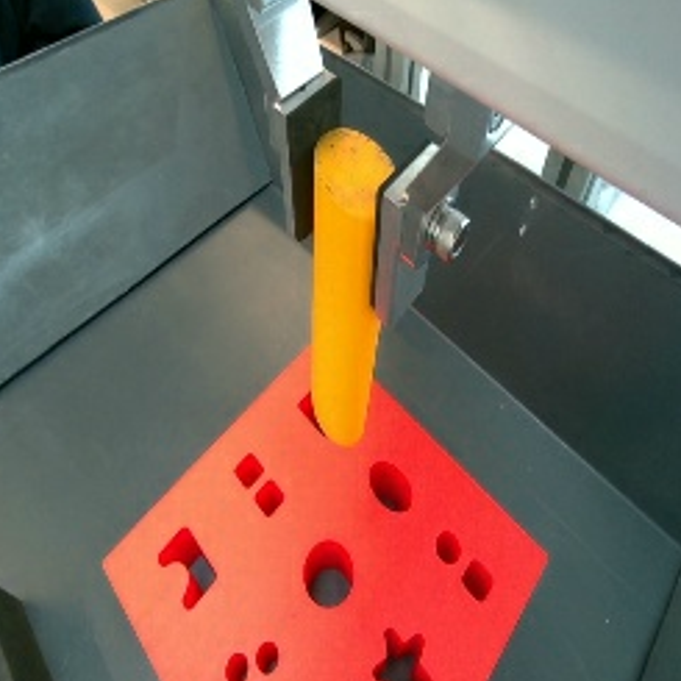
Estimate how far from the lens the spot at pixel 643,446 is.
=> about 36.2 cm
what depth is the spot at pixel 448,154 at
=> about 11.8 cm
What distance is the spot at pixel 465,421 from the camera at?
=> about 41.9 cm
Let me know the depth of the spot at pixel 560,282.
=> about 37.2 cm
distance the spot at pixel 643,446 and the spot at pixel 465,421
=> about 14.3 cm
Guess how far the spot at pixel 6,343 is from the lens.
=> about 43.4 cm
